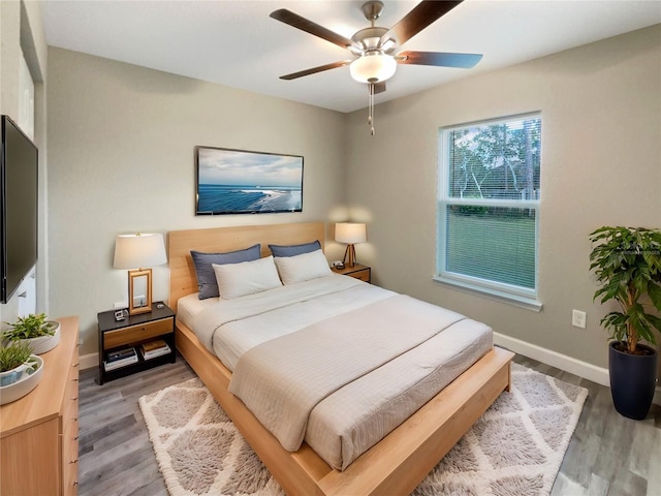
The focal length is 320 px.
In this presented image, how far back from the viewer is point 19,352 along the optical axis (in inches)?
51.9

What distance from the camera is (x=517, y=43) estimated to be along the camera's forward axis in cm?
246

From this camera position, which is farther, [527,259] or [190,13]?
[527,259]

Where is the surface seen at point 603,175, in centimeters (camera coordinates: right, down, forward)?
(208, -55, 246)

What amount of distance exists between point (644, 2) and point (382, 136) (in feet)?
7.96

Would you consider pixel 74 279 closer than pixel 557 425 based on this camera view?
No

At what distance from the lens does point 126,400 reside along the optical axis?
2.34 meters

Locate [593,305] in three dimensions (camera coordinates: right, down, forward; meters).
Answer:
(2.11, 0.46, 2.59)

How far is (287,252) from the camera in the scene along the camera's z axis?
11.9 ft

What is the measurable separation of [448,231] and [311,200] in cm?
175

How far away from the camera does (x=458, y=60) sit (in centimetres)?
197

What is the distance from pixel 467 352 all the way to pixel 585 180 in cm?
171

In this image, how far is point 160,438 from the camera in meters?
1.96

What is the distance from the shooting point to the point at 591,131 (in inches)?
98.1

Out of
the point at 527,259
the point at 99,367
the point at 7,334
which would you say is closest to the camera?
the point at 7,334

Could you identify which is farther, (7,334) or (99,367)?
(99,367)

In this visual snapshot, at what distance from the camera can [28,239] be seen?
4.98ft

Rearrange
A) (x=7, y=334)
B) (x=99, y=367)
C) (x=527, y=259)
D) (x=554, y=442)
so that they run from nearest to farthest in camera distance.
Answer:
1. (x=7, y=334)
2. (x=554, y=442)
3. (x=99, y=367)
4. (x=527, y=259)

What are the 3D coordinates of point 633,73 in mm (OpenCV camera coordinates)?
(2143, -1230, 2283)

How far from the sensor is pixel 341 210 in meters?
4.60

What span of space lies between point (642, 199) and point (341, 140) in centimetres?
325

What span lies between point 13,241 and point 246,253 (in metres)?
2.15

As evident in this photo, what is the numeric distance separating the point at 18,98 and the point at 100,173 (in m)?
1.32
